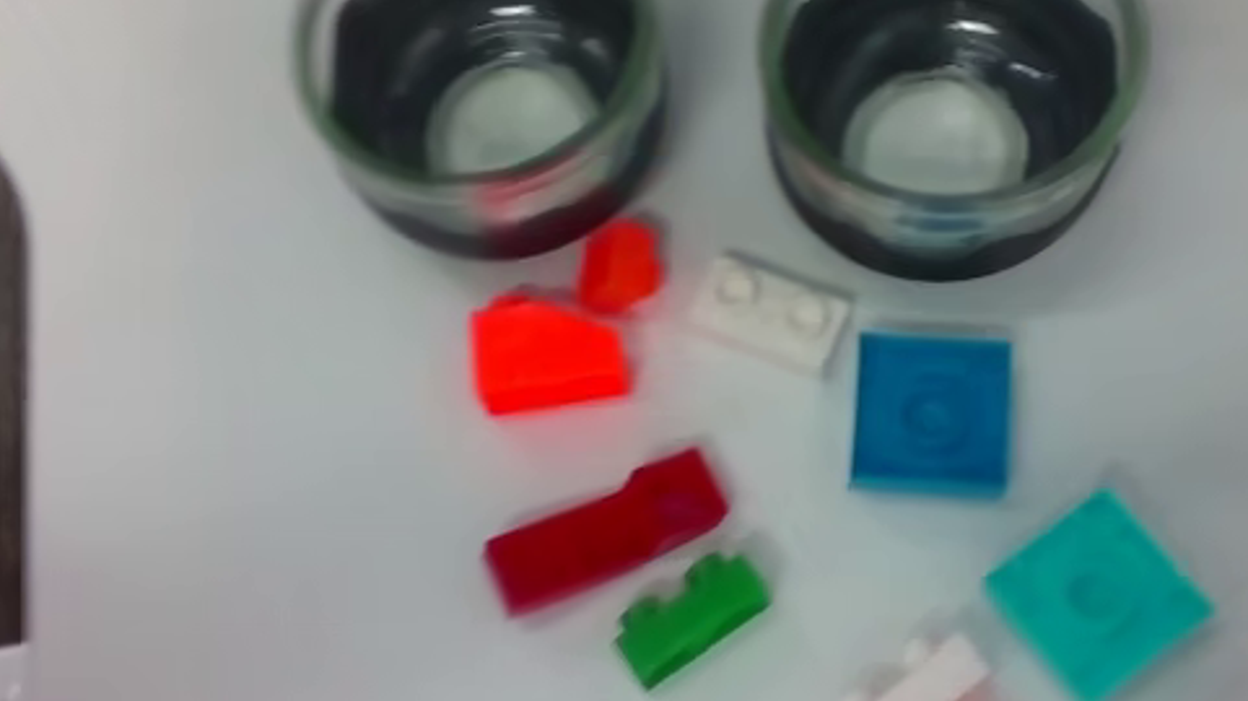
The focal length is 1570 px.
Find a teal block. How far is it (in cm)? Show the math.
Location: (1098, 595)
Endpoints: (1045, 531), (1150, 666)
Size in the image = sqrt((1150 - 1045)^2 + (666 - 531)^2) = 171 px
Actual size ≈ 3.2 cm
Depth = focal length * actual size / size in the image = 1570 * 3.2 / 171 = 29.4 cm
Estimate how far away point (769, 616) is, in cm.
32.0
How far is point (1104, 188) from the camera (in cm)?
35.0
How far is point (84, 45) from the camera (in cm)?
38.2
